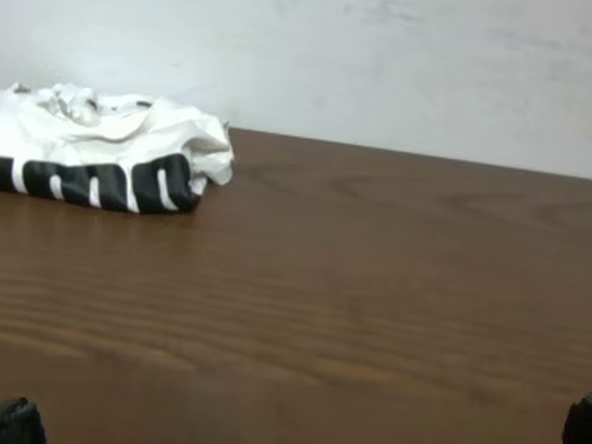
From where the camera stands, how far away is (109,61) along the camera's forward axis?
58.4 centimetres

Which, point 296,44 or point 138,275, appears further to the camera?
point 296,44

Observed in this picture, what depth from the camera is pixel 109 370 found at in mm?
310

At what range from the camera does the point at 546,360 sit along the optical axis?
0.365 metres

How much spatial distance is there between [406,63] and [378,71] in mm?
29

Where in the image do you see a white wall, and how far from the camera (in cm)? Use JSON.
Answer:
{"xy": [442, 19], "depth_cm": 55.0}

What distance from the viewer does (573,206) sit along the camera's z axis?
0.569m

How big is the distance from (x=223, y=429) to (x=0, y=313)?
155 millimetres

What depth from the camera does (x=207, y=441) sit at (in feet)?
0.918

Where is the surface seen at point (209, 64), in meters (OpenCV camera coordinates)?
(-0.089, -0.162, 0.582)

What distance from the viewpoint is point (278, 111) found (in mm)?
605

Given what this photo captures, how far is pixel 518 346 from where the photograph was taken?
37.3 centimetres

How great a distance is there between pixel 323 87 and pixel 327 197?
142 millimetres

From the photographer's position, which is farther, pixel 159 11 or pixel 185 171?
pixel 159 11

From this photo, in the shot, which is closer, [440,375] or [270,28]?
[440,375]

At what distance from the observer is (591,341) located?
0.387m

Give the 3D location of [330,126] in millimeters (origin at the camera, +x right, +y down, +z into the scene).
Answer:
(38, -103, 612)

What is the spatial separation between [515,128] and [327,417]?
42.7 cm
